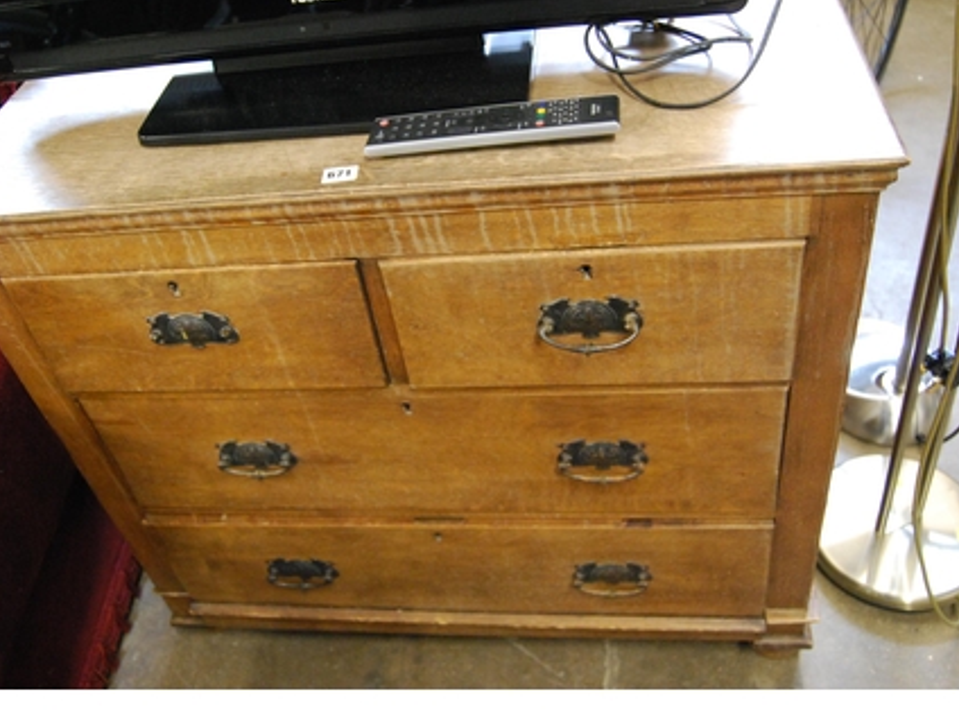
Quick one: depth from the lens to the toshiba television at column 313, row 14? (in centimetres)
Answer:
around 119.8 centimeters
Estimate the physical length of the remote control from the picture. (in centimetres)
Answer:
around 21.8 centimeters
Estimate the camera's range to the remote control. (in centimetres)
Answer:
around 111.3 centimeters
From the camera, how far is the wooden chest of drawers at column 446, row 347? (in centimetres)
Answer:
around 119.3 centimeters
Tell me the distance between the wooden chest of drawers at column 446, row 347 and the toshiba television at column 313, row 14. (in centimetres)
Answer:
around 33.7 centimeters
